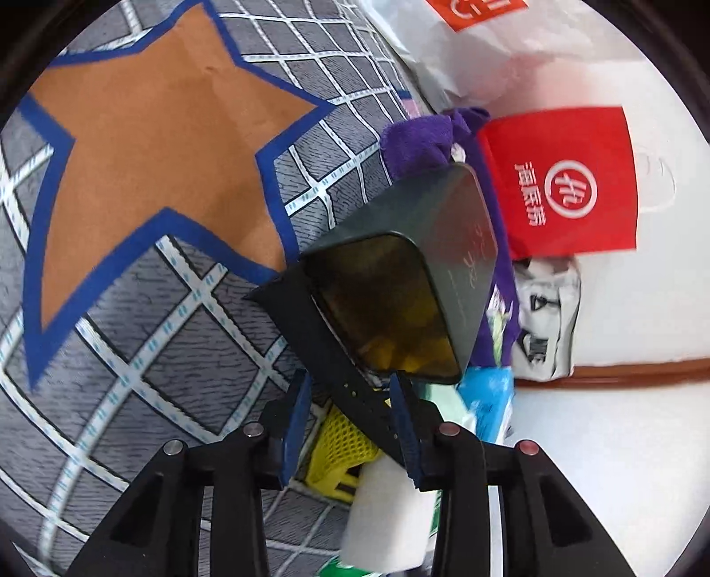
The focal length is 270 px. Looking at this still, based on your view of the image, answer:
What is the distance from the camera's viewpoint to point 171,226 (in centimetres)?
7.6

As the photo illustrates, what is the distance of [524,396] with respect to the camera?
27.08 inches

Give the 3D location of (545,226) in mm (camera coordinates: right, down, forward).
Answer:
(290, -122, 318)

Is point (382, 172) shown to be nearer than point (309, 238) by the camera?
No

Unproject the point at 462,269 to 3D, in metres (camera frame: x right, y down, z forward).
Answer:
(0.048, -0.017, 0.110)

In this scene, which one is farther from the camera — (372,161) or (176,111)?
(372,161)

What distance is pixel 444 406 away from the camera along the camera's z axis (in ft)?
0.557

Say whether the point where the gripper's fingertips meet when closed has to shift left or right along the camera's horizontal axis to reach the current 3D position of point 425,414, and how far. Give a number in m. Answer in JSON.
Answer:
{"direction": "right", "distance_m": 0.026}

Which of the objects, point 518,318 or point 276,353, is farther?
point 518,318

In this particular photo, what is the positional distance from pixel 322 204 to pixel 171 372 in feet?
0.336

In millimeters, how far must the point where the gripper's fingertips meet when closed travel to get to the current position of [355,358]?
19

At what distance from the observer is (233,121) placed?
0.090 metres

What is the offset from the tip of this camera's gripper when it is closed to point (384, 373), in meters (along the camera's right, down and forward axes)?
(0.018, 0.000, 0.014)

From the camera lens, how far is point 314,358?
119 millimetres

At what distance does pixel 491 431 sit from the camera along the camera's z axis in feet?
0.696

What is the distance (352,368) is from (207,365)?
0.069 metres

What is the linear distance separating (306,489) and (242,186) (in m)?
0.146

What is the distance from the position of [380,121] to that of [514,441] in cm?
81.2

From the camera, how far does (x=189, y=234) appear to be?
0.267 ft

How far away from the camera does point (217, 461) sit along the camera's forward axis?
0.064 m

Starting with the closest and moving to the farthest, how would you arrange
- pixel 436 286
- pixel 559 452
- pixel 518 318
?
pixel 436 286, pixel 518 318, pixel 559 452

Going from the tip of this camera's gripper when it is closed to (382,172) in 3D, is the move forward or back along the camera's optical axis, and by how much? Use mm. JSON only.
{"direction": "forward", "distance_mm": 41}

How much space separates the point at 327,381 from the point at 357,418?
0.075 ft

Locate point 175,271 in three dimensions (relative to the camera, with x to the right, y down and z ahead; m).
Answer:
(-0.059, -0.012, 0.078)

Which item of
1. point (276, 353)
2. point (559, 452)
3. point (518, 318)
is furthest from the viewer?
point (559, 452)

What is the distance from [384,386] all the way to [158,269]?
0.142m

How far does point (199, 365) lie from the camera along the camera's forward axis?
0.275 ft
